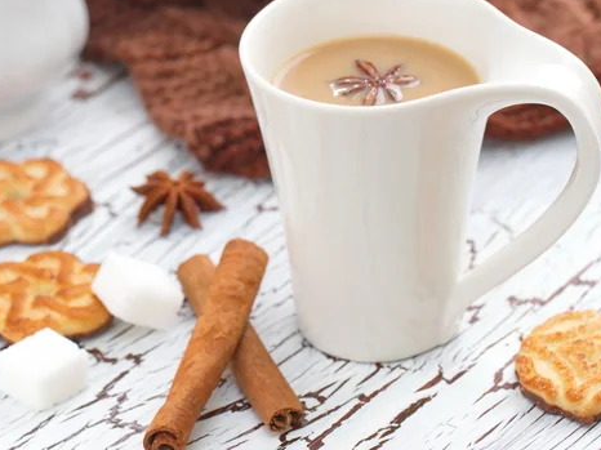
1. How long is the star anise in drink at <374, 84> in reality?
About 0.027 m
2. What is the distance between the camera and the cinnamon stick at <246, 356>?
About 0.552 m
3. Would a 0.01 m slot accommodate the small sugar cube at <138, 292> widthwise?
Nope
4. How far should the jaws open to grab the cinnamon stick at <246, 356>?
About 0.011 m
